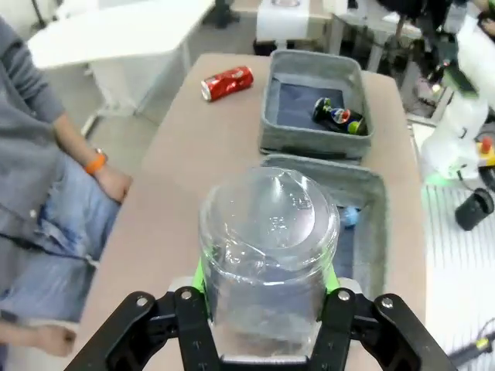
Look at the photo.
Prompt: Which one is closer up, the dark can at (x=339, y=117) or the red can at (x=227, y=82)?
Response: the dark can

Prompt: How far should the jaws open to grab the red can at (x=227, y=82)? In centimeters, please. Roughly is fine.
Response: 6 cm

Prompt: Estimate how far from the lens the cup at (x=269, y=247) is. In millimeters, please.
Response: 99 mm

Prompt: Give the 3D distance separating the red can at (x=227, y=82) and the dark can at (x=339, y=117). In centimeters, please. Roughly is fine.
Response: 28 cm

